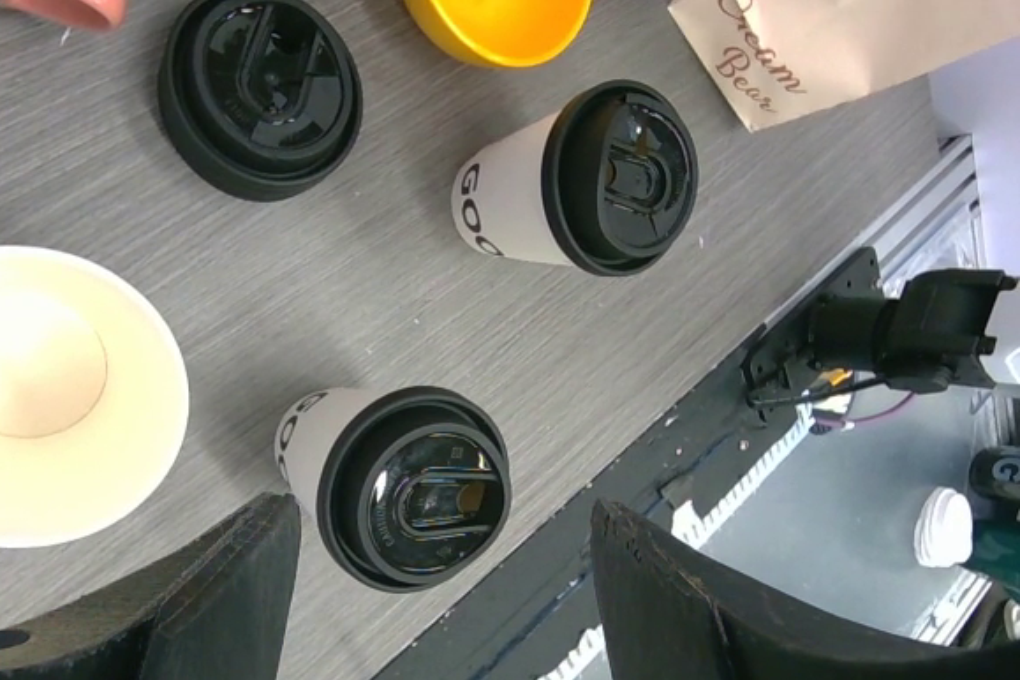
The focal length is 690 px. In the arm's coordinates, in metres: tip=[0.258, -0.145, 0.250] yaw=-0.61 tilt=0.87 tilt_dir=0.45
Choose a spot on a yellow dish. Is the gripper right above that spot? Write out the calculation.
Yellow dish: pixel (510, 32)
Spot straight below the gripper: (207, 399)
Gap right in the image ≈ 0.157 m
Gap up in the image ≈ 0.195 m
Image right, in the arm's axes = (cos(yaw), sin(yaw)) = (cos(-0.61), sin(-0.61)) = (0.820, -0.573)
Image up, in the arm's axes = (-sin(yaw), cos(yaw)) = (0.573, 0.820)
Move = gap right × image right + gap up × image up = 0.157 × (0.820, -0.573) + 0.195 × (0.573, 0.820) = (0.240, 0.070) m
Goal = tip + move = (0.258, -0.145) + (0.240, 0.070) = (0.498, -0.075) m
Length of the move = √(0.240² + 0.070²) = 0.250 m
Lined up (within 0.02 m)? 0.250 ≥ 0.02, so no
